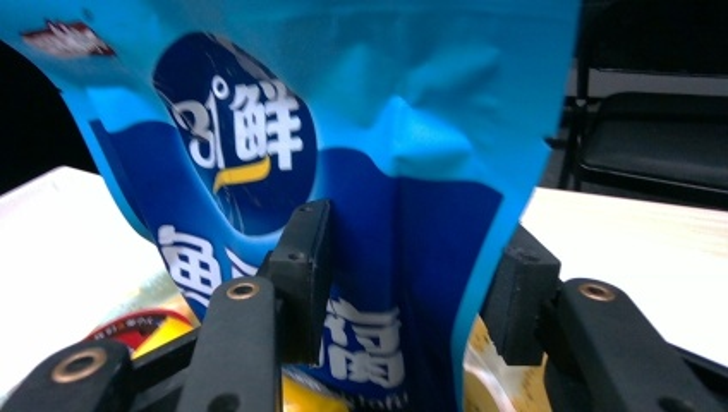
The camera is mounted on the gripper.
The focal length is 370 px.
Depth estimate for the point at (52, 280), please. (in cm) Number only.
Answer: 39.8
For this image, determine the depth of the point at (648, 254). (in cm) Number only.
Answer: 30.1
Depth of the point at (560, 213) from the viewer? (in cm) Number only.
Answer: 36.5
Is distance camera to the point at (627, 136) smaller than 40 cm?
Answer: no
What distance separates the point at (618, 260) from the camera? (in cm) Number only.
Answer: 30.3
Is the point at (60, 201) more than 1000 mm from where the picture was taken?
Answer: no
